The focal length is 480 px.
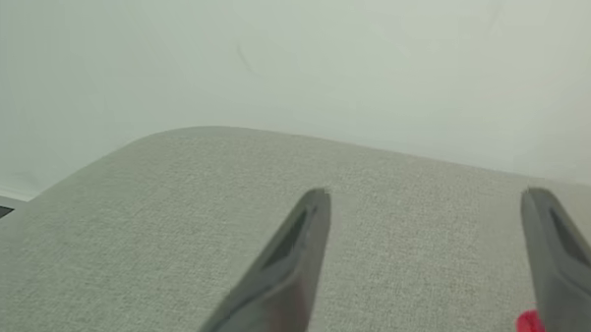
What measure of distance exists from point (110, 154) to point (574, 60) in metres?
0.511

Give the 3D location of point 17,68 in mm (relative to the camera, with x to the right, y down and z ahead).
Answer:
(-390, -139, 791)

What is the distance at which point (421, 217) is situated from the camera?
1.122 ft

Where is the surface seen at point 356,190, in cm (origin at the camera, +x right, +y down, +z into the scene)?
(5.0, 1.9, 38.5)

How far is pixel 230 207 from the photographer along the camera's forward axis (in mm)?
366

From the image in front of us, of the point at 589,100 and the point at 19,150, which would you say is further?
the point at 19,150

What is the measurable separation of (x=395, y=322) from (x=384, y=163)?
0.207 metres

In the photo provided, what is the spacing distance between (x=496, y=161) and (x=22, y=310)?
517mm

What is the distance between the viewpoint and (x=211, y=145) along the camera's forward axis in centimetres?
47.7

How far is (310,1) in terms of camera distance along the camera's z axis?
1.983 ft

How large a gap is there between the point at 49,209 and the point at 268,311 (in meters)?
0.355

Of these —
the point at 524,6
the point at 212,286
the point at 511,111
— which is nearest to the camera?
the point at 212,286

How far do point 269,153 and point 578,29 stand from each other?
1.263 ft

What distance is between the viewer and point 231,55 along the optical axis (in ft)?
2.191

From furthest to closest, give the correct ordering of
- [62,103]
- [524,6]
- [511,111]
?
[62,103] > [511,111] > [524,6]

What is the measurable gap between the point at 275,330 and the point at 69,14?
0.748 m

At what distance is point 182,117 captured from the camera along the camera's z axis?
0.728 m

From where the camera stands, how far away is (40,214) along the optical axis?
0.386 meters

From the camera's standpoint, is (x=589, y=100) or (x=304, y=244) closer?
(x=304, y=244)

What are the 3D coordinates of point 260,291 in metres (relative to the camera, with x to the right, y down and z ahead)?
(-0.005, 0.020, 0.079)

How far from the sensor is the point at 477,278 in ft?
0.901

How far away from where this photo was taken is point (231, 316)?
0.076 m
